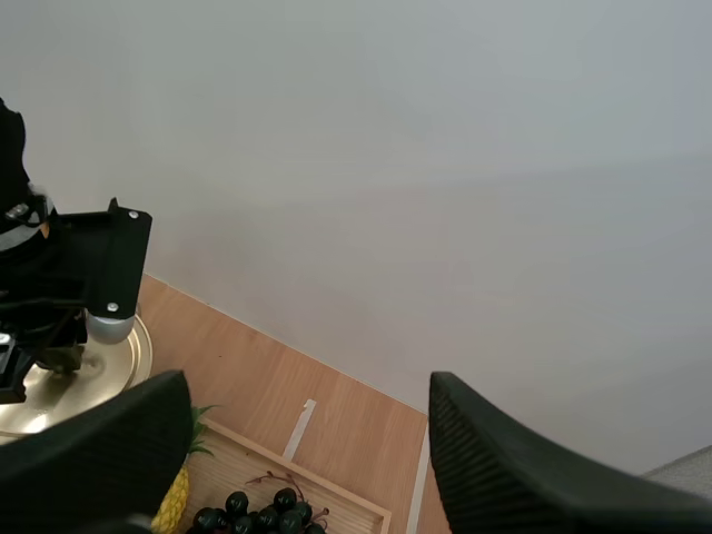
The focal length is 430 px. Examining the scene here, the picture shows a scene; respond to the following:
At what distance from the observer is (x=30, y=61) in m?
0.422

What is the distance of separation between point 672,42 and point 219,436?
0.516 metres

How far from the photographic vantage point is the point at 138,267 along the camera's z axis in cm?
30.5

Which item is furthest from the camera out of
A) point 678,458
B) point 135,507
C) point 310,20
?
point 678,458

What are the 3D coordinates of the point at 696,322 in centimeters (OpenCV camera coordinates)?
(30.5, 4.6, 38.4)

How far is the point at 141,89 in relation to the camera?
0.404 meters

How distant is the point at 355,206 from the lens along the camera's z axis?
41.6 cm

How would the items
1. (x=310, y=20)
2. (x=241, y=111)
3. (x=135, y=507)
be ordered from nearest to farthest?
1. (x=135, y=507)
2. (x=310, y=20)
3. (x=241, y=111)

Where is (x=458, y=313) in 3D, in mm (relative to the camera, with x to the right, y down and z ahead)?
(107, 45, 462)

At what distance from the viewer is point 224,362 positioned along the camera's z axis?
54.7cm

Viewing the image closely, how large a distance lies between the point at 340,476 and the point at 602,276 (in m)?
0.356

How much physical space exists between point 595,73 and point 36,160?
1.941 feet

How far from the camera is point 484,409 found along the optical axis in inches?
3.53

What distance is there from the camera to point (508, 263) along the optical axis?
40.4 cm

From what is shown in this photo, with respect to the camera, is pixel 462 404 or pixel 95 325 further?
pixel 95 325

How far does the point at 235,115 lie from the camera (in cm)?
39.2

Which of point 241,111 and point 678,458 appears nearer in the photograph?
point 241,111

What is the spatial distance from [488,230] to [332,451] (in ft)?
1.054

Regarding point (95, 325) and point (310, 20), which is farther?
point (310, 20)

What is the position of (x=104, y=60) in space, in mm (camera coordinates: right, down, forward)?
(-237, -196, 397)

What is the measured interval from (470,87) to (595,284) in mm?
213

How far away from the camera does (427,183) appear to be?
37.7 centimetres

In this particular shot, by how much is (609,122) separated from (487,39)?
0.345ft
